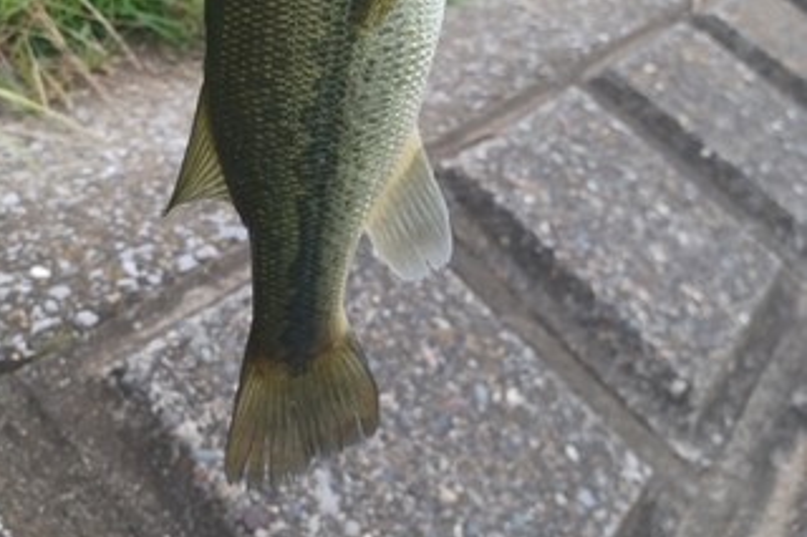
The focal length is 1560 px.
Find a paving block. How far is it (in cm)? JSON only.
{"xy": [619, 258], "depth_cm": 141.1}
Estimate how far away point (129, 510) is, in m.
1.083
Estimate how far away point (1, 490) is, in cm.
105.4
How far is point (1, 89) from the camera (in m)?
1.428
